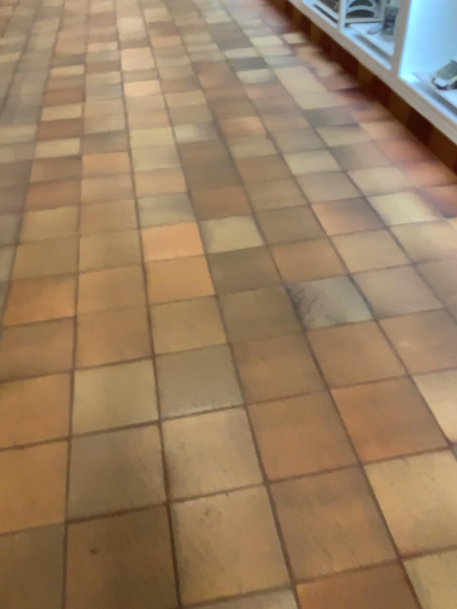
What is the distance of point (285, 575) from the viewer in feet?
3.82

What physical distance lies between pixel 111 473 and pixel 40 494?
184 mm

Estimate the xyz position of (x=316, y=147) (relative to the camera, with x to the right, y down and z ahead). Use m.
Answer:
(0.47, -0.79, 2.69)

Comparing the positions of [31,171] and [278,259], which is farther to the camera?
[31,171]

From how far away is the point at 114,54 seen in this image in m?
4.00

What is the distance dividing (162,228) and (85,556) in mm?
1346

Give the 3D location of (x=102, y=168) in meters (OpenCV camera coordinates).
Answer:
(-0.64, -0.66, 2.61)

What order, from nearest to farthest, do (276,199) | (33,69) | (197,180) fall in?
(276,199) < (197,180) < (33,69)

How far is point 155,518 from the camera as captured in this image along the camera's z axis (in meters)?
1.26

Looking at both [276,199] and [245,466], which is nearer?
[245,466]

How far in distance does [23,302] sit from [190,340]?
66 centimetres

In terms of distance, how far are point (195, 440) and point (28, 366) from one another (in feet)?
2.02

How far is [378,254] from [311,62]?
7.50ft

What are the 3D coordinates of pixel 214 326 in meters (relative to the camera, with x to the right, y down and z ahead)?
(-0.05, 0.10, 1.75)

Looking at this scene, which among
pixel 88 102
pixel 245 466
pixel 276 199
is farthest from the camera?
pixel 88 102

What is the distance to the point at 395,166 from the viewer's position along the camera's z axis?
2.51m

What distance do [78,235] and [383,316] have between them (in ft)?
4.22

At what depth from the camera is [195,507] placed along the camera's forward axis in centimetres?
128

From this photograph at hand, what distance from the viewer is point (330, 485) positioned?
1306 millimetres

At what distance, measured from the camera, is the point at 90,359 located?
5.43ft

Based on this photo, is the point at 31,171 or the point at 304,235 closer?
the point at 304,235

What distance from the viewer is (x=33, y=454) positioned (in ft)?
4.62

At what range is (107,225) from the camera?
87.6 inches
